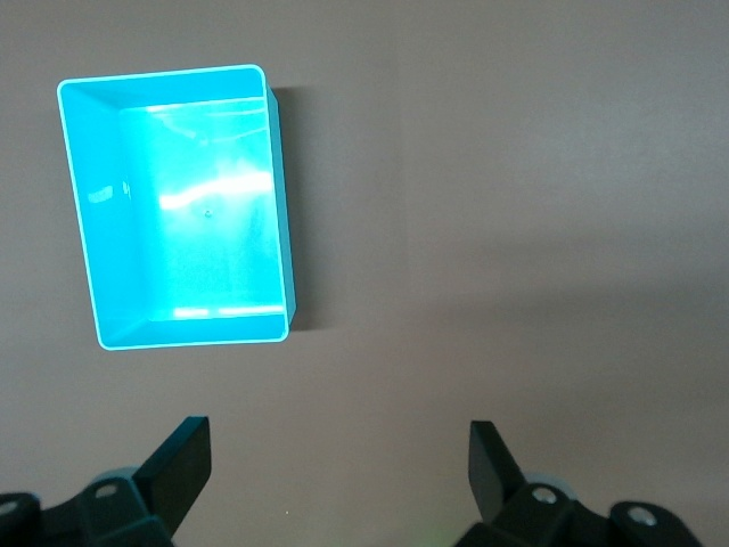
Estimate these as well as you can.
Work out how far the bin at x=161, y=76 is from the camera's viewpoint. Measure in centimetres. No need to be exact. Say it as you would aloud.
Fifty centimetres.
Checking: how far is the spot at x=625, y=331 from my camera right now in centimetres? No need to be exact. Say it as you would aloud.
Sixty-three centimetres.
How far away does the spot at x=501, y=381 sit from the point where this was shot in centimetres? No need to be exact. Say it as you would aloud.
Sixty-five centimetres.
